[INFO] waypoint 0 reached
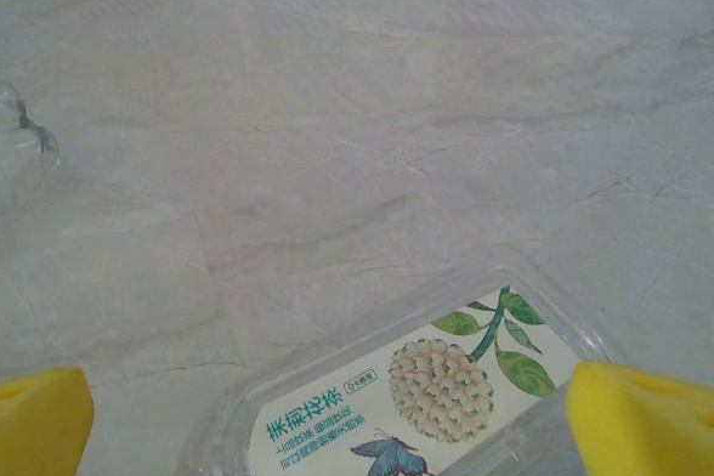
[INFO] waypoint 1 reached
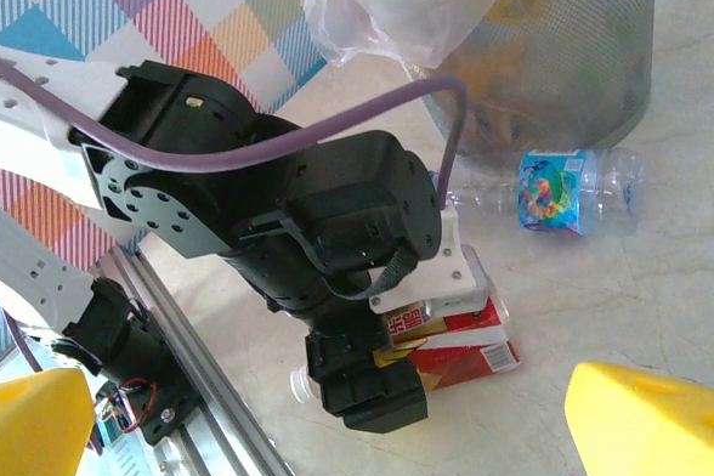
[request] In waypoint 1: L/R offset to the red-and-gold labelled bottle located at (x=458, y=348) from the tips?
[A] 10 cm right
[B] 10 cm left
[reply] [A] 10 cm right
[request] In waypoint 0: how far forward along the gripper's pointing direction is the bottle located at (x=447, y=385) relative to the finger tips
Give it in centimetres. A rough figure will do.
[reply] 1 cm
